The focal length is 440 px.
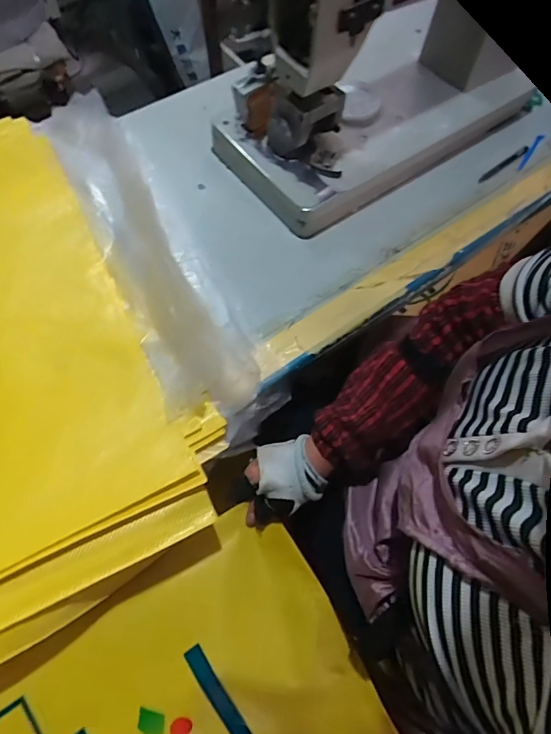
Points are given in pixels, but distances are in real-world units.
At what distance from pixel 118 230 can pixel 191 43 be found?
1.539m

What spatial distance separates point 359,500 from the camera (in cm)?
49.4

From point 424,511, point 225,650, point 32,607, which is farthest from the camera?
point 225,650

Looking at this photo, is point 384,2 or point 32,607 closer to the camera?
point 32,607

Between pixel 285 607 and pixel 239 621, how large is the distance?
56mm

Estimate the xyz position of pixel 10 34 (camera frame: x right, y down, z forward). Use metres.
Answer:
(-0.752, -0.945, 1.248)

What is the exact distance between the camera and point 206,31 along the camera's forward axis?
1.647 m

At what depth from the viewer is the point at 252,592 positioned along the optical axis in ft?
1.666

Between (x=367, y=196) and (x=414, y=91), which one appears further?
(x=414, y=91)

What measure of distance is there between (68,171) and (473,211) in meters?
0.614

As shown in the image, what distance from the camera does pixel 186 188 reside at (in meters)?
0.676

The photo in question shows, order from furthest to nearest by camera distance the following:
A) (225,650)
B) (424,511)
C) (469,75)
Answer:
(469,75) → (225,650) → (424,511)

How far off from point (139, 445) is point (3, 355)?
21.0 centimetres

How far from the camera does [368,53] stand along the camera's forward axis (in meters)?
0.804

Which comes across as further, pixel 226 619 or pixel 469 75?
pixel 469 75

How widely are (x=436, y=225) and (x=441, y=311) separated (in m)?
0.277

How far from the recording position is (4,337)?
53.5 centimetres

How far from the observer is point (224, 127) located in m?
0.665

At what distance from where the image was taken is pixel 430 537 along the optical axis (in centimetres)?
31.6

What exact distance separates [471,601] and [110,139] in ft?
2.362

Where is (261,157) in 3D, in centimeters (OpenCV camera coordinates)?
(-2.0, -30.4, 63.7)

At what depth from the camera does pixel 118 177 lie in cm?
60.4

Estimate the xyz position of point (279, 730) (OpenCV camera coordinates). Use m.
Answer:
(0.005, 0.407, 0.491)
